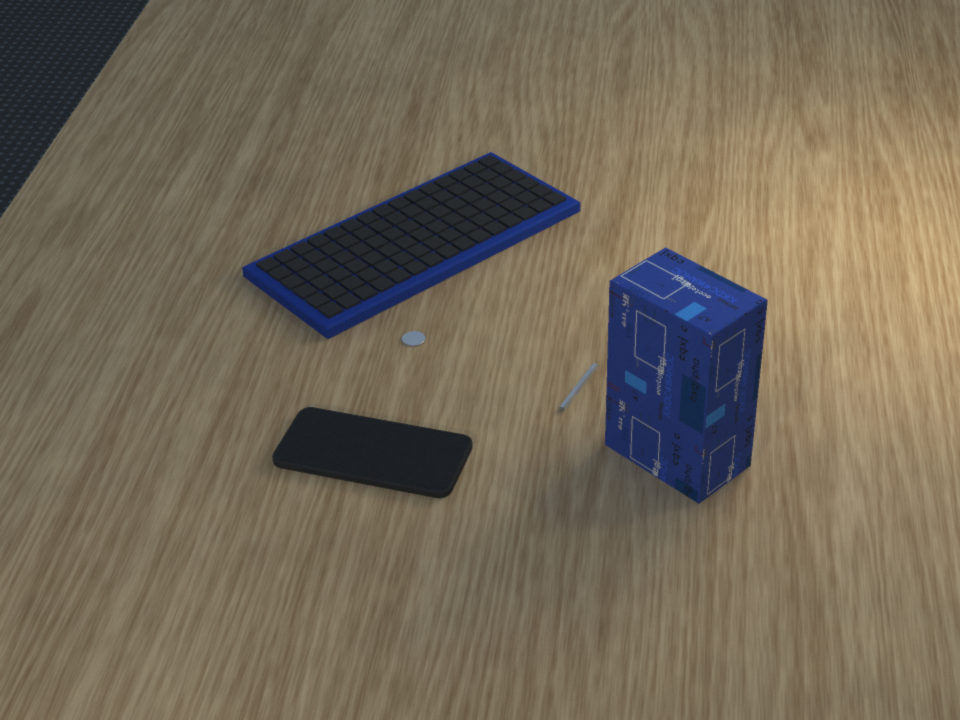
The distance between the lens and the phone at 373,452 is 125 cm.
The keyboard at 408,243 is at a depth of 146 cm.
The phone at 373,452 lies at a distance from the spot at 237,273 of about 30 cm.
